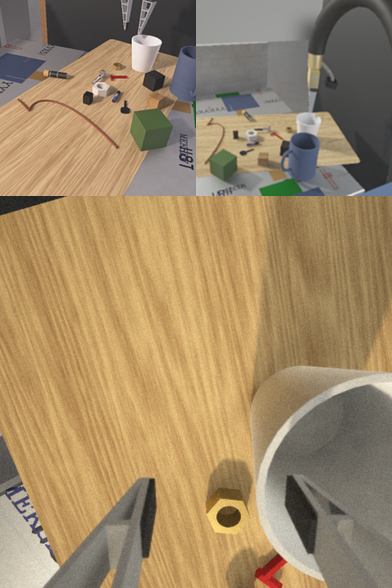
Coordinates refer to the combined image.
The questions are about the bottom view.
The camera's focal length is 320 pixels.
The forward offset of the hex key from the gripper's fingertips along the gripper's pointing direction is 3.5 in.
The fingertips would draw even with the nut after a forward move of 3.6 in.
The up/down move of the end effector in its own frame that lines it up with the hex key is 4.8 in down.
To be in line with the nut, the fingertips should slide 0.7 in to the right.
I need to move sideways to line up with the cup seen at (372, 456), and the move is 3.5 in to the right.
